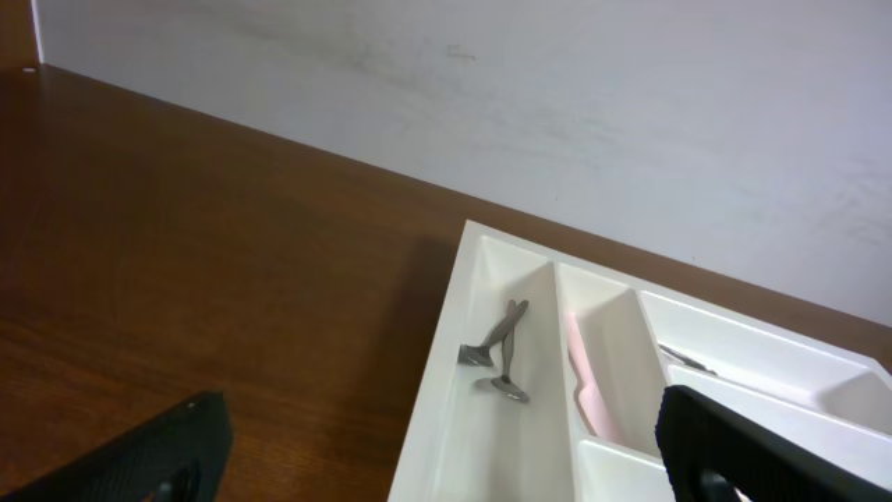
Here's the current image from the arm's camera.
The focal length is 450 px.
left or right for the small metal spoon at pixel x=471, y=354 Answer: right
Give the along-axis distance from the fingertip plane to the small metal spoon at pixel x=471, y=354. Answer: around 21.3 centimeters
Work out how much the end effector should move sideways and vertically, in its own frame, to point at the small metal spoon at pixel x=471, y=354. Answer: right 1.9 centimeters and down 15.6 centimeters
